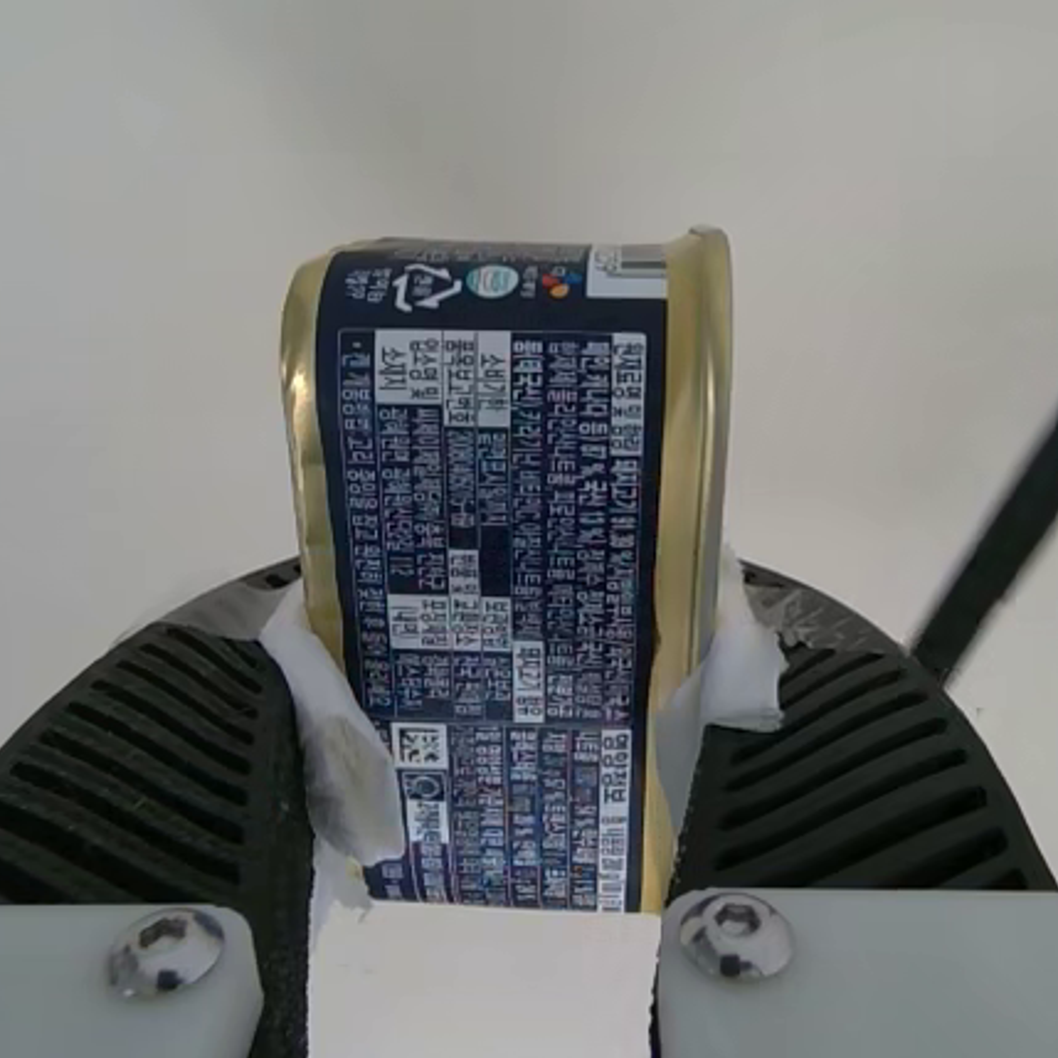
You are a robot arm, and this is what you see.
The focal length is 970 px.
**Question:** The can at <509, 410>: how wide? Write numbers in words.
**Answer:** Forty-four millimetres

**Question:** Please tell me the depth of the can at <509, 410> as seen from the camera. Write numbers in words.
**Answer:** Ninety-seven millimetres

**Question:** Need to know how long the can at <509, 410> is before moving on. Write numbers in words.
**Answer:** Seventy-six millimetres

